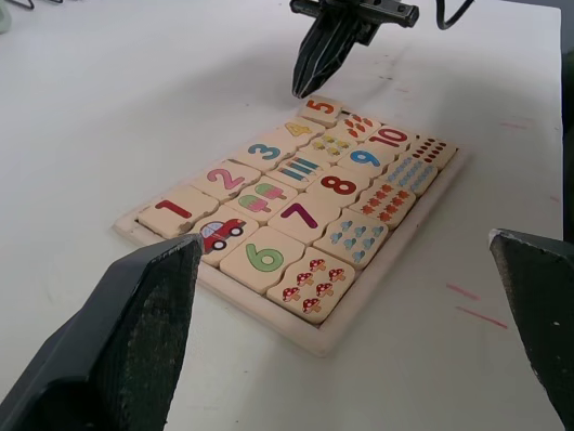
Depth to the spot at pixel column 179, row 312, please. Use a full sentence. The spot at pixel column 179, row 312 appears at a camera distance of 87mm.
The spot at pixel column 445, row 390 — depth? Use a full sentence. The camera sees the spot at pixel column 445, row 390 at a depth of 159mm.
distance from camera to the spot at pixel column 431, row 180? Use a full sentence. The camera depth at the spot at pixel column 431, row 180 is 264mm.
Of the spot at pixel column 179, row 92 and the spot at pixel column 134, row 160, which lies nearer to the camera? Use a full sentence. Of the spot at pixel column 179, row 92 and the spot at pixel column 134, row 160, the lower depth value goes to the spot at pixel column 134, row 160.
Determine whether the spot at pixel column 364, row 268 is located at a distance greater than 80mm from the camera. yes
